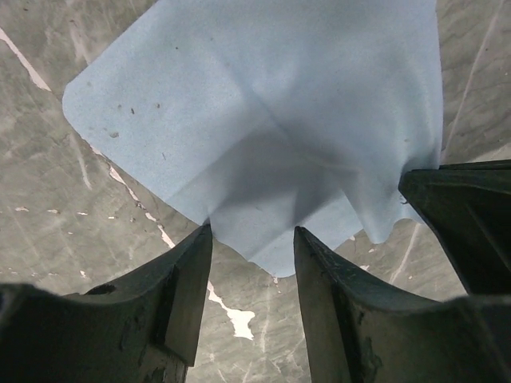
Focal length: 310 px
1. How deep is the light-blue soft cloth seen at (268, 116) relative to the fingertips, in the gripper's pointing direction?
0.023 m.
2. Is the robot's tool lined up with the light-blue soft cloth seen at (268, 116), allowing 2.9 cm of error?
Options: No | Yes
No
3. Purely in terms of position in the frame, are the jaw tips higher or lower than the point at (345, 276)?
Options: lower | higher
higher
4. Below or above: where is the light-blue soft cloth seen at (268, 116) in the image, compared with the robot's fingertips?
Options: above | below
above
